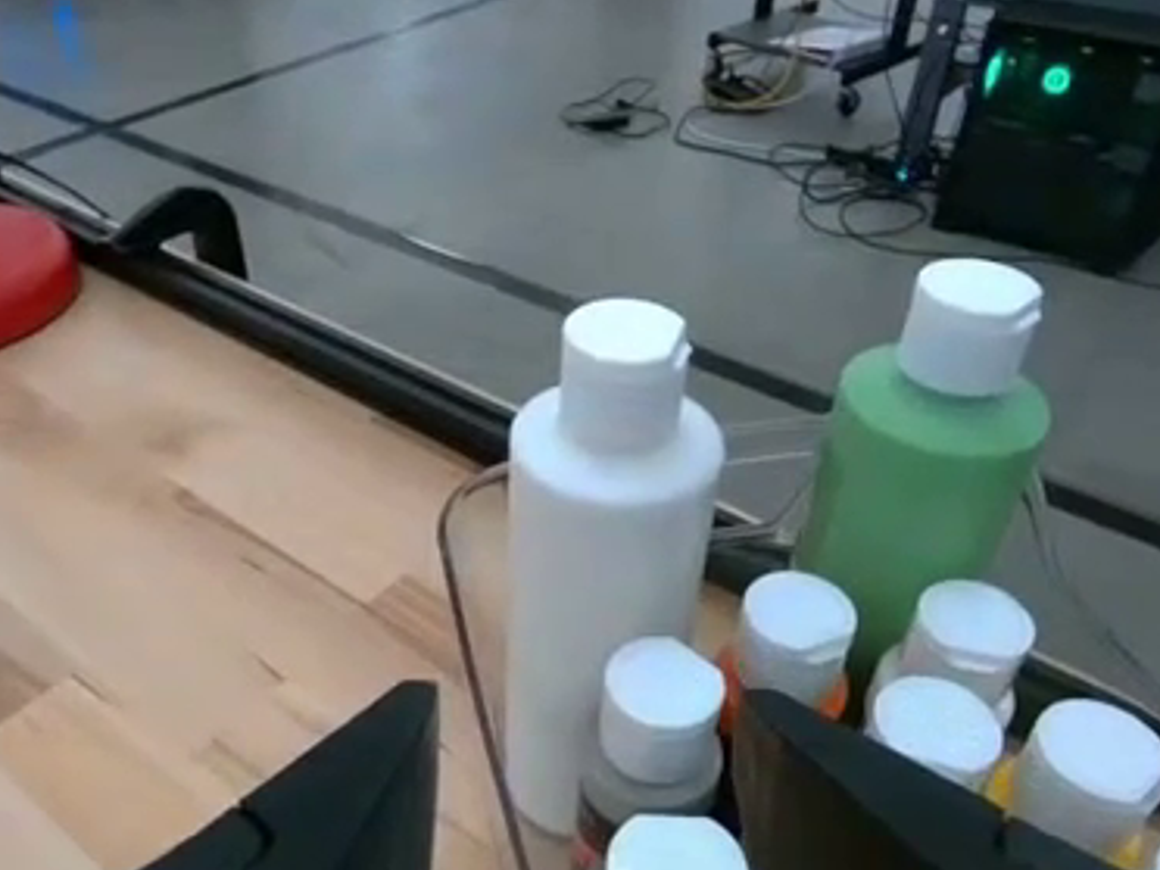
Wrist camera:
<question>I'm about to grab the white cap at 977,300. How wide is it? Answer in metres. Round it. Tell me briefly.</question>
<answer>The white cap at 977,300 measures 0.03 meters across.</answer>
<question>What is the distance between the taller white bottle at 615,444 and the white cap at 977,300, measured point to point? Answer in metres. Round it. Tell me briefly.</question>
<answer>From the taller white bottle at 615,444 to the white cap at 977,300 it is 0.09 meters.</answer>
